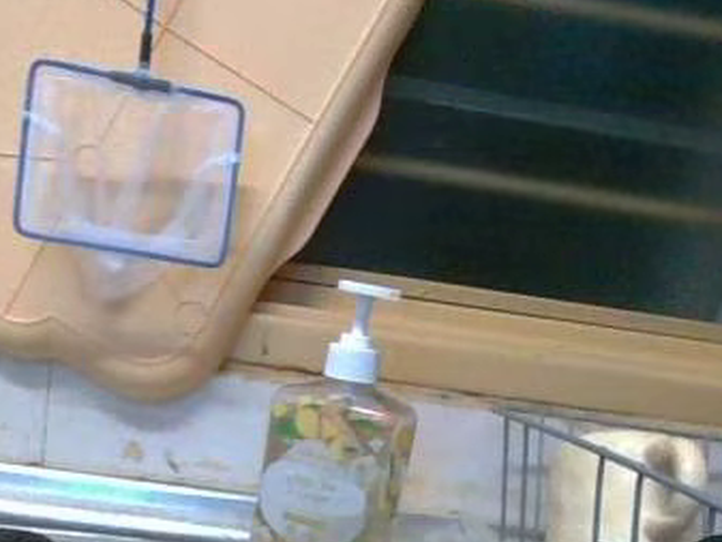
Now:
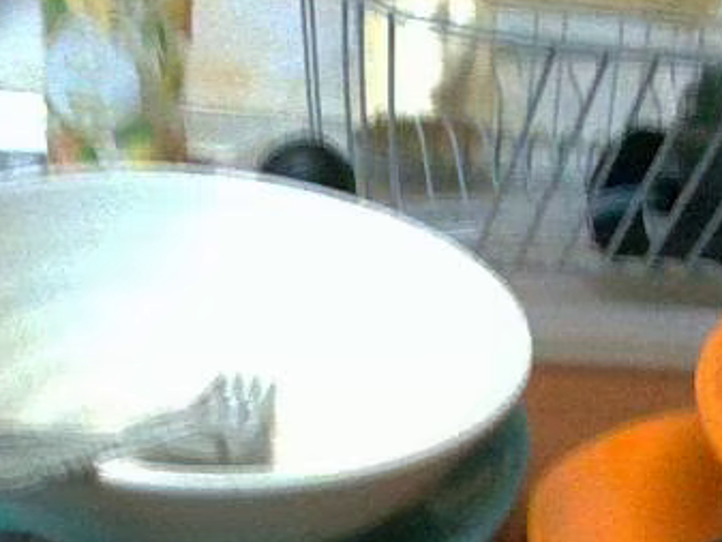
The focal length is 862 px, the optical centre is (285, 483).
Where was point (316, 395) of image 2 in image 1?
out of view
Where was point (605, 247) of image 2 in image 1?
out of view
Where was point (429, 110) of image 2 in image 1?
out of view
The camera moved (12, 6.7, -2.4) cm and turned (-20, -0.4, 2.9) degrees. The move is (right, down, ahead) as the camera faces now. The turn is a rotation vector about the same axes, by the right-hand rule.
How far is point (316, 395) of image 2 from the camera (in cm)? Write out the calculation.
In image 1: out of view, so can't triangulate
Depth ~ 25.4 cm
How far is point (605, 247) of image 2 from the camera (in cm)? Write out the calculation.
In image 1: out of view, so can't triangulate
Depth ~ 40.6 cm
